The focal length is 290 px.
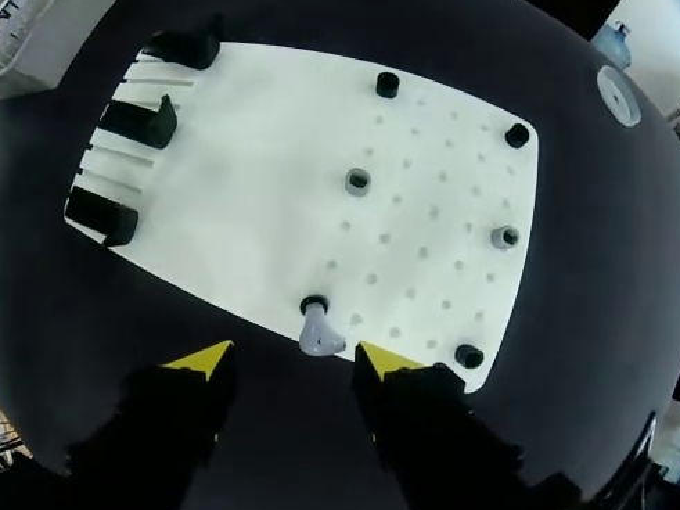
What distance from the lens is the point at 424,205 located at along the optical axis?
141mm

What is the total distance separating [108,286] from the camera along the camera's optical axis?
143mm

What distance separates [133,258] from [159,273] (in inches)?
0.90

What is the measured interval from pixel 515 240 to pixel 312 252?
103mm

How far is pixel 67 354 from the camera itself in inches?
5.52

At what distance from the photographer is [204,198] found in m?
0.142

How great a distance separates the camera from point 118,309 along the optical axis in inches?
5.60

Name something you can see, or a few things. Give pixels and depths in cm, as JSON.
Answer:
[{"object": "earbud", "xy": [319, 329], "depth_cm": 10.5}]

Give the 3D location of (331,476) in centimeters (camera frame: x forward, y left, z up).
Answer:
(13.5, 0.0, -12.9)

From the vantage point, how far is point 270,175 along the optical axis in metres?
0.143

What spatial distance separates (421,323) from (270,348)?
76 millimetres

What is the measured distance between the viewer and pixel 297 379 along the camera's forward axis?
14.0 centimetres

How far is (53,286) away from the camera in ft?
0.474

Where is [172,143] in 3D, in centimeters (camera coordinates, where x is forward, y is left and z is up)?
(14.5, 9.9, 6.7)
